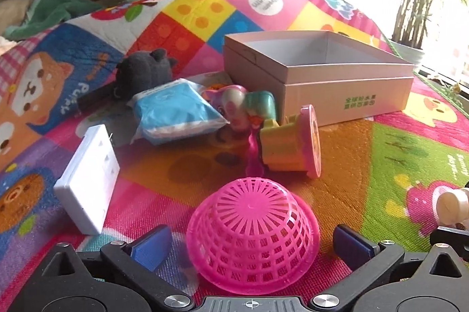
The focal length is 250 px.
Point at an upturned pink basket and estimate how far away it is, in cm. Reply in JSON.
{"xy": [252, 235], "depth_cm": 11.3}
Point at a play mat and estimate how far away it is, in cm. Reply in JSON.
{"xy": [379, 153], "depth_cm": 22.4}
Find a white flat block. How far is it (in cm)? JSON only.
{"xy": [88, 180], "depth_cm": 14.9}
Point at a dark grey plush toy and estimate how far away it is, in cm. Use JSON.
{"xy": [146, 71], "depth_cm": 27.0}
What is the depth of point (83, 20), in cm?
33.2
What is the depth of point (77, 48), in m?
0.328
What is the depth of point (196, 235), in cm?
12.4
